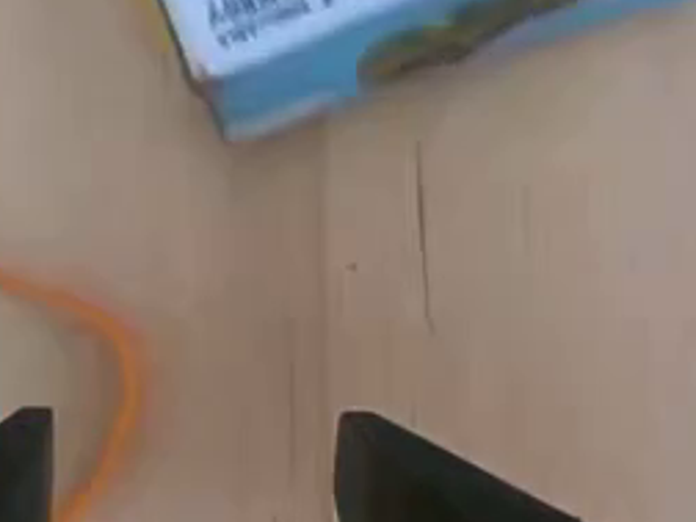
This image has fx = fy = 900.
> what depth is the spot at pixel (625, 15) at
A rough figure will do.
6 inches.
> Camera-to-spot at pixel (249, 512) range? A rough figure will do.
5 inches.
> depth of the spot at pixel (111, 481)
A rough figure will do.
5 inches.
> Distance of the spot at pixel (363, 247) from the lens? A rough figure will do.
5 inches.
